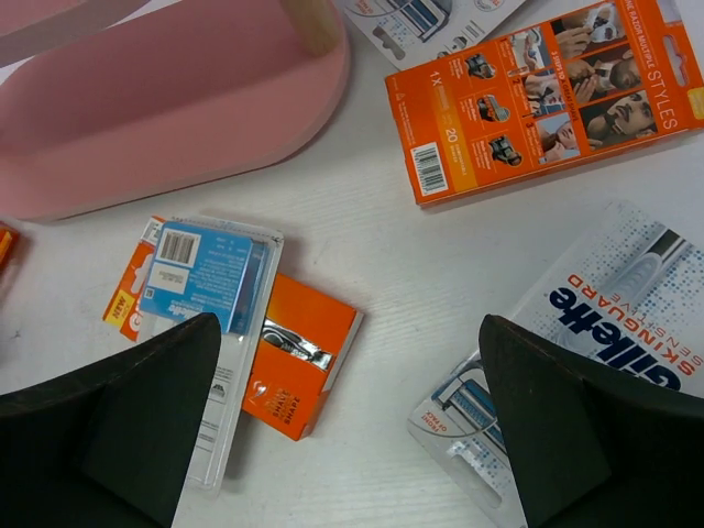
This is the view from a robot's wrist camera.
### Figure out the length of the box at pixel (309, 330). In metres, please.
0.097 metres

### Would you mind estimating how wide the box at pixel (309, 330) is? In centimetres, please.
5.8 centimetres

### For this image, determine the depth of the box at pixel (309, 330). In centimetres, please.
30.3 centimetres

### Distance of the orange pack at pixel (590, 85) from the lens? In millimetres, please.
275 millimetres

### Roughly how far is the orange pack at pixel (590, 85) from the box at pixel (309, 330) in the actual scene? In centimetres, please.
24.5 centimetres

